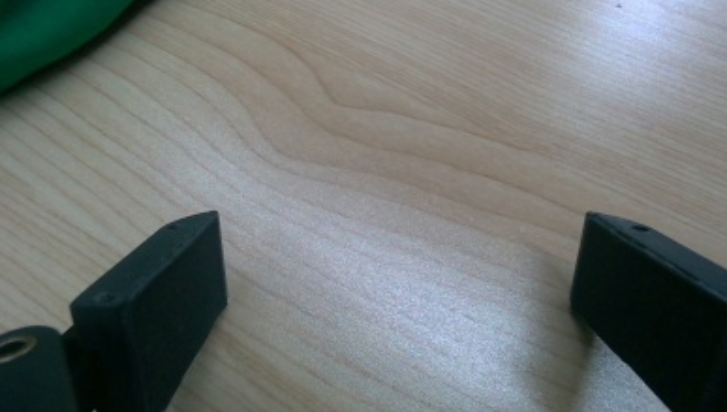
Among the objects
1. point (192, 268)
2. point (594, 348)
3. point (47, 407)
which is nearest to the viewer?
point (47, 407)

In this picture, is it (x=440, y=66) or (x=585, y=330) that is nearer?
(x=585, y=330)

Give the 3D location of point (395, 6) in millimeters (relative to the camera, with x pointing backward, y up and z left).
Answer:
(-155, 76, -12)

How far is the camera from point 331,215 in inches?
4.48

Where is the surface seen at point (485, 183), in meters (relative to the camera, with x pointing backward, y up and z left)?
(-0.118, 0.006, -0.035)

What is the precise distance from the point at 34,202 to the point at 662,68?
203mm

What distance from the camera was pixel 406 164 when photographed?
0.12 meters

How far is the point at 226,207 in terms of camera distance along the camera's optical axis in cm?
11.5

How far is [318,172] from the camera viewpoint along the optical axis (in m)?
0.12

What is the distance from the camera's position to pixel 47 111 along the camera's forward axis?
13.3 centimetres

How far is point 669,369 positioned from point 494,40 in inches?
4.63

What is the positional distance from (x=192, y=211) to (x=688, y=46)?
0.17 m

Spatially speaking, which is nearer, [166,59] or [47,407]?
[47,407]

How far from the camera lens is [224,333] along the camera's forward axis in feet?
0.33

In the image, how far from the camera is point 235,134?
12.7 centimetres

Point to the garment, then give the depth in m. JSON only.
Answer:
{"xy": [29, 31], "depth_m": 0.129}

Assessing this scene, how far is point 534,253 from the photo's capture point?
0.11 meters

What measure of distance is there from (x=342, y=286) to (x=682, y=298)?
0.07m
